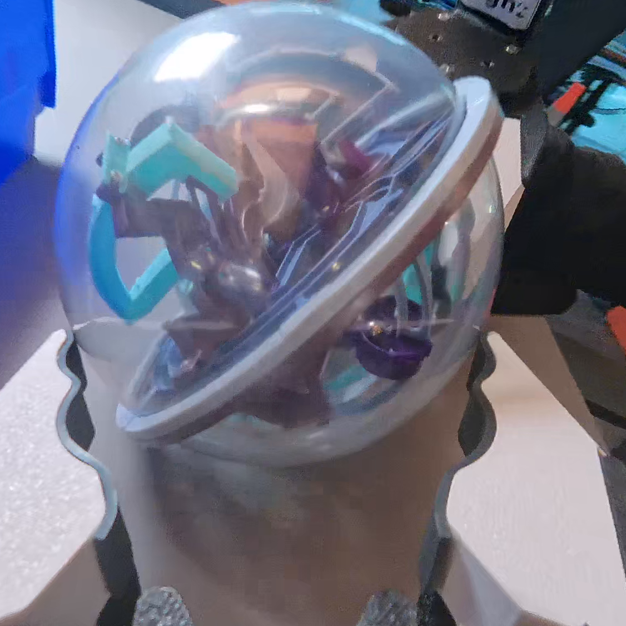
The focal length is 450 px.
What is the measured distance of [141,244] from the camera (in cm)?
10.7

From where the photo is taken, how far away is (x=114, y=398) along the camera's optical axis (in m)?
0.193

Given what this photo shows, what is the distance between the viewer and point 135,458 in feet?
0.584

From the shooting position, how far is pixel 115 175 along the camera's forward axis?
0.110 m

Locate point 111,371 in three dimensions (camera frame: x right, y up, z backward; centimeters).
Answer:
(-5.3, -1.5, -11.1)

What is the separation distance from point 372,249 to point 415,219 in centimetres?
1.1

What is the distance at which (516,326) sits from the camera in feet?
1.237

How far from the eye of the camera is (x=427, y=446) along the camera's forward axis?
246 millimetres

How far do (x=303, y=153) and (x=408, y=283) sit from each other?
0.040m

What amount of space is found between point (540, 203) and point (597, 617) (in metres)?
0.348

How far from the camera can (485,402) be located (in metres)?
0.099

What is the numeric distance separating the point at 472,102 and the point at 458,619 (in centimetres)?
11.0

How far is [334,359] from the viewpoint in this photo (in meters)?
0.104

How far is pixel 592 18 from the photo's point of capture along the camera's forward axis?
1.058 metres

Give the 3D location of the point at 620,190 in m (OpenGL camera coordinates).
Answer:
(0.229, 0.089, -0.371)

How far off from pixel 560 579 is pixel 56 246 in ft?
0.432

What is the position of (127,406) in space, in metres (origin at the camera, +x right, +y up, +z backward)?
(-0.048, -0.024, -0.110)
